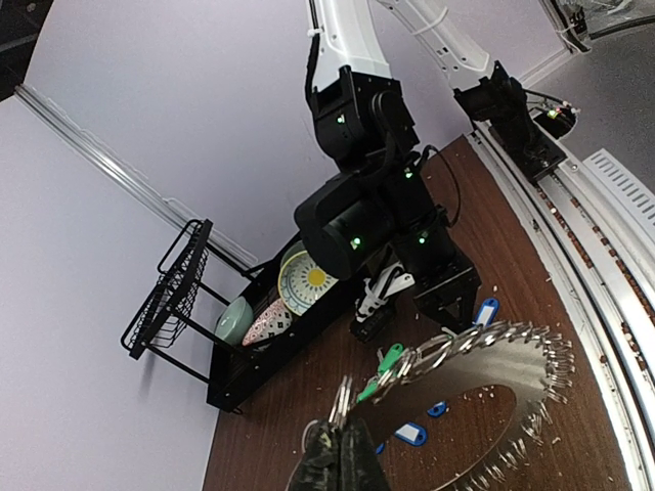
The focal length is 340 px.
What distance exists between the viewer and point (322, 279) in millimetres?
608

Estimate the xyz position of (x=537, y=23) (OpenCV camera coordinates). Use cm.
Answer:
(40.7, -47.2, 50.7)

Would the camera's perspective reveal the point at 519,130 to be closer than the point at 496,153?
Yes

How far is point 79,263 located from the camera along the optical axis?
61.6 cm

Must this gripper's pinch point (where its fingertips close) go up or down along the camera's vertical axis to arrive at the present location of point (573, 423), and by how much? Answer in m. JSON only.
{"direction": "down", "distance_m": 0.095}

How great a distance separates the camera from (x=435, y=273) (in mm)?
314

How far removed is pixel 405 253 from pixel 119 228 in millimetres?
751

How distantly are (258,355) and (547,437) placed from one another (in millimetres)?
450

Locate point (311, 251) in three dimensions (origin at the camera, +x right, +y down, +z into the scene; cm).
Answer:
(-2.1, -0.3, 28.5)

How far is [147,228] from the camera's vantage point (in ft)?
2.677

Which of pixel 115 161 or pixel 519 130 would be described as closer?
pixel 519 130

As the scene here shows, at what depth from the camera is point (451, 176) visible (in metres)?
0.590

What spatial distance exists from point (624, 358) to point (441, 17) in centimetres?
42.5

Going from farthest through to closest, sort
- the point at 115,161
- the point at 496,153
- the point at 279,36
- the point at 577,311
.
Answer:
1. the point at 115,161
2. the point at 279,36
3. the point at 496,153
4. the point at 577,311

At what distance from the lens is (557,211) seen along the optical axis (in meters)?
0.375

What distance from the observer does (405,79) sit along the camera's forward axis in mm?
609

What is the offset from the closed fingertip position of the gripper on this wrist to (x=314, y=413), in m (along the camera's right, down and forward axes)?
(-0.035, 0.185, 0.385)

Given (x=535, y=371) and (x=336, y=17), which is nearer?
(x=535, y=371)

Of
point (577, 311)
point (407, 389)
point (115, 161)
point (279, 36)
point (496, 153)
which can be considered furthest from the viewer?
point (115, 161)

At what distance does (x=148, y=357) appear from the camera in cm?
64.5

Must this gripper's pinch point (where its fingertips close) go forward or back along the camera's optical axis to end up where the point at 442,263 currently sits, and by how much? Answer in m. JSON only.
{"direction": "forward", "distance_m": 0.219}

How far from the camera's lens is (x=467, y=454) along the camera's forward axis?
0.284 m

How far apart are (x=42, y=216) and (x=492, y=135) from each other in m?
0.965

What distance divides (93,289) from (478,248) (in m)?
0.749

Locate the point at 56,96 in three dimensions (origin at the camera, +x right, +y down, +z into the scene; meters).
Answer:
(-0.754, -0.426, 0.643)

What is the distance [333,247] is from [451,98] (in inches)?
21.05

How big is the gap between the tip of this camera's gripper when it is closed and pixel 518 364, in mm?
71
